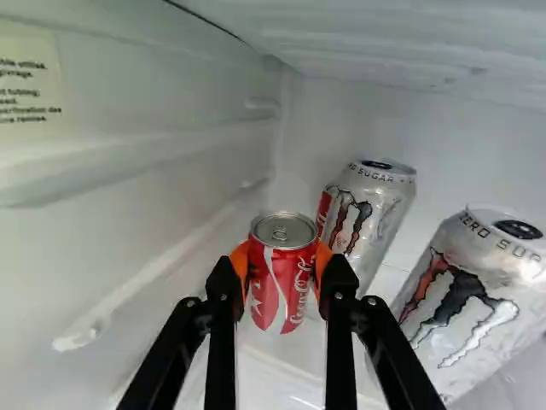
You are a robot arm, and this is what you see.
estimated depth of the point at (139, 255) ... 13 centimeters
estimated depth of the small red can seen at (280, 286) ... 16 centimeters
estimated depth of the larger-looking silver can seen at (478, 298) ... 9 centimeters
